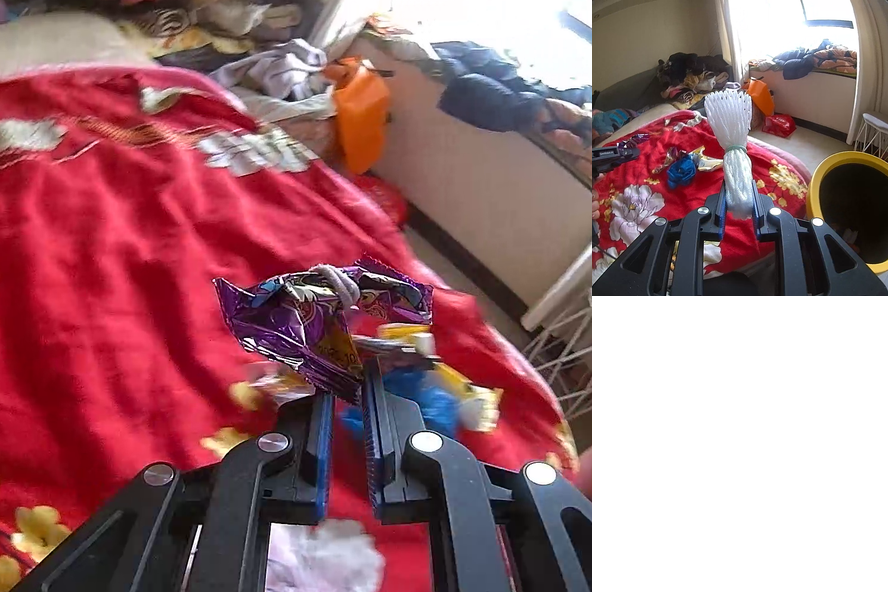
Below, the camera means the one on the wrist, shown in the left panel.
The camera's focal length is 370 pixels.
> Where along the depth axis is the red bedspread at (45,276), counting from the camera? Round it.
About 18 centimeters from the camera.
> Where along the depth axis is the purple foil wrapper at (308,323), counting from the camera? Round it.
About 11 centimeters from the camera.
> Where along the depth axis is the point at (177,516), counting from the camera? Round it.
About 7 centimeters from the camera.
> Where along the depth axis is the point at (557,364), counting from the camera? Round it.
About 93 centimeters from the camera.
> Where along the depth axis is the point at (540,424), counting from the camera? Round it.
About 26 centimeters from the camera.
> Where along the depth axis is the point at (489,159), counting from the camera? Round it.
About 124 centimeters from the camera.
